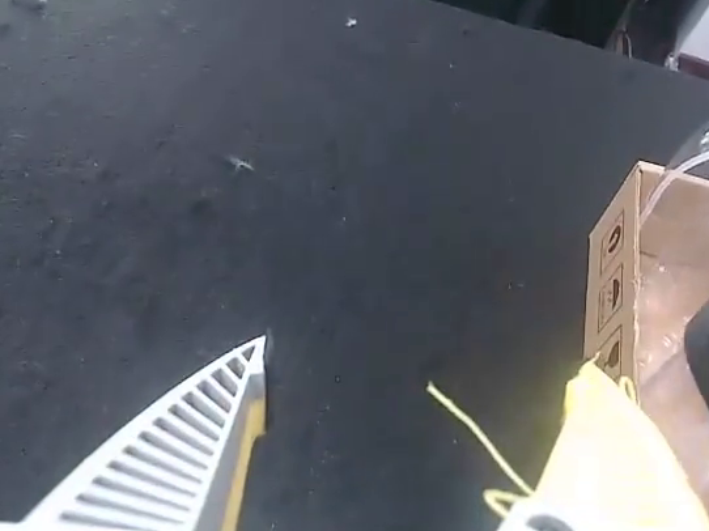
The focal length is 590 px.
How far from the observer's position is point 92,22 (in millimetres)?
346

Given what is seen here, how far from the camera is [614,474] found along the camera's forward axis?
0.300ft

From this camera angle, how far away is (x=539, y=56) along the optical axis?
0.382m

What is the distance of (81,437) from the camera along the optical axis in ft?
0.713

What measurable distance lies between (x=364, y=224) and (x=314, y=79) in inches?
4.23

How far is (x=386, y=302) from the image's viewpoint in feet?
0.867

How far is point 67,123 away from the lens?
29.9 cm

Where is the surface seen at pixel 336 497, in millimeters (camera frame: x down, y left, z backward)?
(83, 6, -218)

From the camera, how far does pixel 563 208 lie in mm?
308

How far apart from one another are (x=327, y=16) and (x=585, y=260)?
0.725 ft

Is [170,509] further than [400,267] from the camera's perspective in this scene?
No

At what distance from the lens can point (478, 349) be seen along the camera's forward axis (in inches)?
10.12

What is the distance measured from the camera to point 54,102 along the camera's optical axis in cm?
30.6

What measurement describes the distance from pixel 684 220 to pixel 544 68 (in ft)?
0.521

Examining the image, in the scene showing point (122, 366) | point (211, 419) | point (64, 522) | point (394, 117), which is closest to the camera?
point (64, 522)

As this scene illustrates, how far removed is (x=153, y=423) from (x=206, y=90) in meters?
0.261

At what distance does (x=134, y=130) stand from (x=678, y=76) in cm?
33.5

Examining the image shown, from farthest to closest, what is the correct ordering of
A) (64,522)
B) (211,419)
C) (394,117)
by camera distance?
(394,117) > (211,419) > (64,522)

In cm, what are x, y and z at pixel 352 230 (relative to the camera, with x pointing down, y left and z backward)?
(-1.7, 0.1, -28.4)

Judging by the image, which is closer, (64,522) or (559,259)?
(64,522)

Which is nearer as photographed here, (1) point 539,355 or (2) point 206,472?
(2) point 206,472

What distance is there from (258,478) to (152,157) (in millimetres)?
165

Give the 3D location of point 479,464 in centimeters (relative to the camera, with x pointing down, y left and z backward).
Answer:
(7.5, -4.7, -23.1)
